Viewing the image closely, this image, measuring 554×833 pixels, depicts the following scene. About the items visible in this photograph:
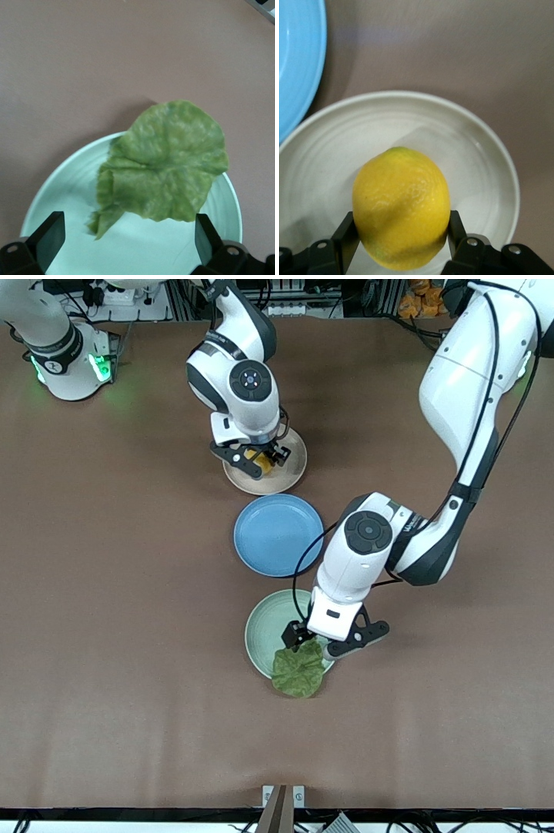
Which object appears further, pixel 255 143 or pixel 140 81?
pixel 255 143

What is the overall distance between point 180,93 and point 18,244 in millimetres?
186

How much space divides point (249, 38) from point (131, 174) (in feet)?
0.691

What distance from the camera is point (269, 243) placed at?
9.96 inches

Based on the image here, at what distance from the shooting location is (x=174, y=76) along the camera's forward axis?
22.9 cm

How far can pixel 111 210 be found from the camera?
19.5cm

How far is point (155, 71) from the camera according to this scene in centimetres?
22.3

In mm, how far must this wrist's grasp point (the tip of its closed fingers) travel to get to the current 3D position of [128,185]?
36

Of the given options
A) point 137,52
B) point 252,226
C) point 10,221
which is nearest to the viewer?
point 10,221

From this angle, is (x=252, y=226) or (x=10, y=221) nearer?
(x=10, y=221)

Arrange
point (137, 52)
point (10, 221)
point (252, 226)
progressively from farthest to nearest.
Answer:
point (252, 226), point (137, 52), point (10, 221)

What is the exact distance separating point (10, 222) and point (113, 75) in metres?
0.156

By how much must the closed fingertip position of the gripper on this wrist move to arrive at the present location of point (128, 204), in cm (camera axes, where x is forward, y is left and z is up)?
(3.2, 0.2, 0.5)

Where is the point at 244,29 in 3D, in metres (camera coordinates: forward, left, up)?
(0.253, -0.125, 0.126)

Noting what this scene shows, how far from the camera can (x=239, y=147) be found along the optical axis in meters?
0.246

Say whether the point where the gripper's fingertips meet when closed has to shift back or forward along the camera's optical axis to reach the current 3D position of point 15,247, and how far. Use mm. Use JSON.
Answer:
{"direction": "back", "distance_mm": 52}

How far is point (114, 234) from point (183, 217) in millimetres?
66

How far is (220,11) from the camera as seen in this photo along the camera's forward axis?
24.6cm

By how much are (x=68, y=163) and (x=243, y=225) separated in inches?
8.03

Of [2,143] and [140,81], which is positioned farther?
[140,81]

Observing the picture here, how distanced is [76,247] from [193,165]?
126mm

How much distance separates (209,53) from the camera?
240mm

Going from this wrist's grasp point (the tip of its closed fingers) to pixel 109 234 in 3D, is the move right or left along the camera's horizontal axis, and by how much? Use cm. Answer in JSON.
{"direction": "left", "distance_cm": 2.0}

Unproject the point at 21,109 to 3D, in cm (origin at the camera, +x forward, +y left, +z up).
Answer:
(19.1, 9.9, 2.4)

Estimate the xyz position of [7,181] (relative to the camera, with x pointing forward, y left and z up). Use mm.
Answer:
(186, 108, -36)

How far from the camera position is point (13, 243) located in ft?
0.375

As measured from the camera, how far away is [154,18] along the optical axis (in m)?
0.225
